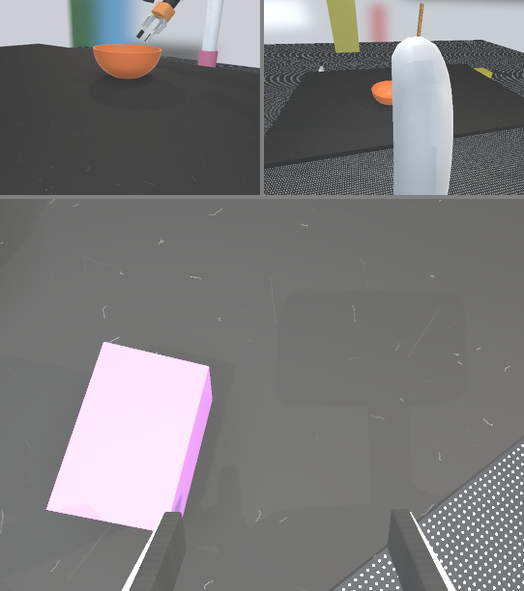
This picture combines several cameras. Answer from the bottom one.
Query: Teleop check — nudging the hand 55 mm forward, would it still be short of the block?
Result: no
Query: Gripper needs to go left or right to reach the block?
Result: left
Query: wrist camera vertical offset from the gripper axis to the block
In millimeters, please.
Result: up: 18 mm
